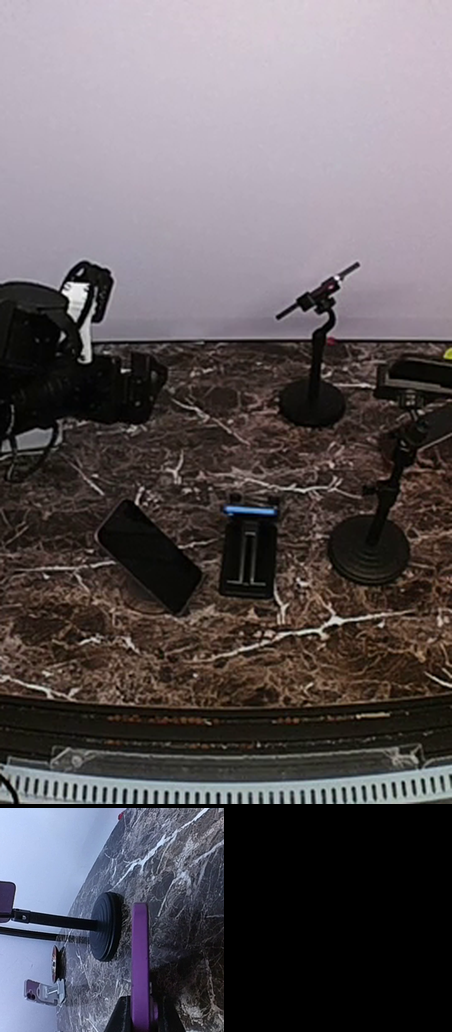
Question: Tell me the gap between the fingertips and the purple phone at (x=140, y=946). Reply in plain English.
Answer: The purple phone at (x=140, y=946) lies roughly 32 millimeters from the fingertips.

